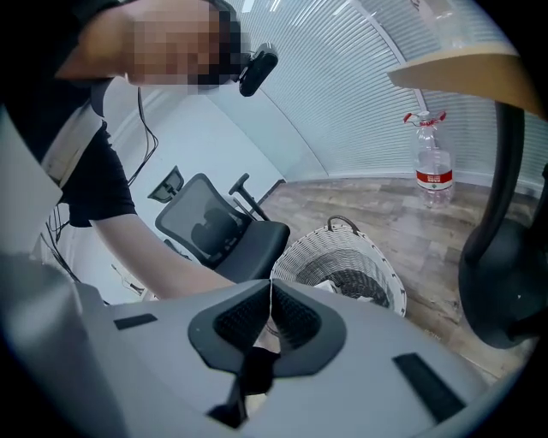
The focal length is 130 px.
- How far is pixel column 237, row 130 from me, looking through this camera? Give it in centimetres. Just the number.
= 207.4
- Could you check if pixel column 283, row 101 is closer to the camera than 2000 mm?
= Yes
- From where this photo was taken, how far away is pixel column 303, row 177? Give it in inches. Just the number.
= 74.5
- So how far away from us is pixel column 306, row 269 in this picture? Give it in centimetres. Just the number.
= 56.0
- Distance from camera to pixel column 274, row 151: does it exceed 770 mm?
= Yes
